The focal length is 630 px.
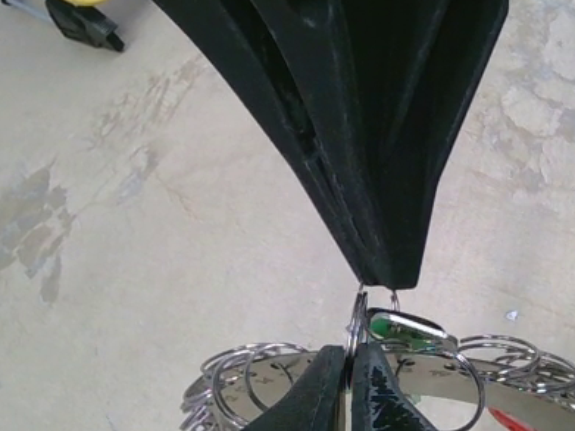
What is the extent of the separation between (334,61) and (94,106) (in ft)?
1.33

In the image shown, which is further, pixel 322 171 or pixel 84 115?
pixel 84 115

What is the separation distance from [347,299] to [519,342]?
94mm

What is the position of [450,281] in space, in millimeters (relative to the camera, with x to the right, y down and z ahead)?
(83, 33, 311)

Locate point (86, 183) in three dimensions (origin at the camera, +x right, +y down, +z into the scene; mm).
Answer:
(-132, -21, 449)

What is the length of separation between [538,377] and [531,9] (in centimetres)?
32.1

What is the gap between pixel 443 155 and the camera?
0.16 metres

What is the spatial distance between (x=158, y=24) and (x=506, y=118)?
29.8 cm

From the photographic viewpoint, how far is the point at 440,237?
32.8cm

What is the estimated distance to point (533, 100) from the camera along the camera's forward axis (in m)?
0.36

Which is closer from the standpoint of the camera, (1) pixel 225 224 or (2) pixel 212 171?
(1) pixel 225 224

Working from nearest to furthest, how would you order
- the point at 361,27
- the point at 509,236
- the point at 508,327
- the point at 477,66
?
the point at 361,27 → the point at 477,66 → the point at 508,327 → the point at 509,236

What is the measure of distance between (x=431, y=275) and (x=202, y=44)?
0.21 m

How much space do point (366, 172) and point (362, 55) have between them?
0.080 ft

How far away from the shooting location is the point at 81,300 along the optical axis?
0.39 m

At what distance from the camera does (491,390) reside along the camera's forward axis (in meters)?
0.15

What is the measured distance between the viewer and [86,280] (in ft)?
1.31

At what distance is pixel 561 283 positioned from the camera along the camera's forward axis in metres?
0.29

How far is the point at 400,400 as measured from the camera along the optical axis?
3.97 inches

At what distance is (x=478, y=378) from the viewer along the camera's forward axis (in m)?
0.14

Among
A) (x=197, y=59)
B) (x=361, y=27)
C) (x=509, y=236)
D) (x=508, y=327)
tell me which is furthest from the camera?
(x=197, y=59)

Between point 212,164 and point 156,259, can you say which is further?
point 212,164

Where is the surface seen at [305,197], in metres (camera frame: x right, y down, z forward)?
(0.012, -0.010, 0.375)
